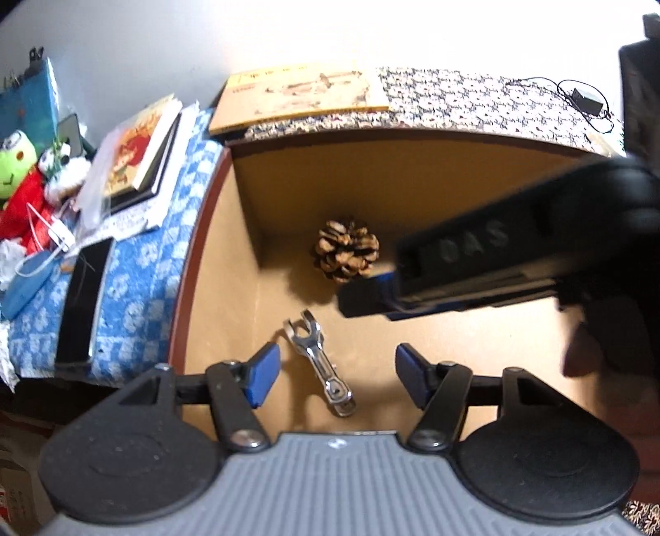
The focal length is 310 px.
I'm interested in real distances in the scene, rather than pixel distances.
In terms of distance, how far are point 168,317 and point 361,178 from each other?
0.217 m

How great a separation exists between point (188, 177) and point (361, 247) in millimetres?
271

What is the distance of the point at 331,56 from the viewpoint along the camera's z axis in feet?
1.460

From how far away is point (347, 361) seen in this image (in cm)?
22.1

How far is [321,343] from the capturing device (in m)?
0.221

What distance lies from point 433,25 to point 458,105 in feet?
0.593

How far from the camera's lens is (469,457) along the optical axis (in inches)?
1.97

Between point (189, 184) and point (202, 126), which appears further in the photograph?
point (202, 126)

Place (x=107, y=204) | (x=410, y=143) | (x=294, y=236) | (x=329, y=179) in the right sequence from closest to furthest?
1. (x=410, y=143)
2. (x=329, y=179)
3. (x=294, y=236)
4. (x=107, y=204)

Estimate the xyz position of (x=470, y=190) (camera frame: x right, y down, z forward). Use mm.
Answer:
(104, -67, 225)

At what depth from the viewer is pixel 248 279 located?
0.232 m

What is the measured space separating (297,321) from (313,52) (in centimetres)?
47.1

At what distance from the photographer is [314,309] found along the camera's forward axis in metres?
0.241

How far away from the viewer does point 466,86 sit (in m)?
0.425

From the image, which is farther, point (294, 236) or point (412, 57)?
point (412, 57)

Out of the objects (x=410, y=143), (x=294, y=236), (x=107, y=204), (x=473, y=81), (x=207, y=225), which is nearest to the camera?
(x=207, y=225)

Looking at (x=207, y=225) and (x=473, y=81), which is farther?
(x=473, y=81)

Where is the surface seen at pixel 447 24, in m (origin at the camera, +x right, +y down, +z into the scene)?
(0.189, -0.441, 0.384)

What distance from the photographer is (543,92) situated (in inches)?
17.01

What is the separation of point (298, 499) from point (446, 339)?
0.665ft

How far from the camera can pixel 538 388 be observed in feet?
0.244

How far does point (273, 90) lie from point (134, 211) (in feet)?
0.889

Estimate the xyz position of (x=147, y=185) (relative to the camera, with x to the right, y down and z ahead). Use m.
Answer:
(-0.257, -0.117, 0.337)
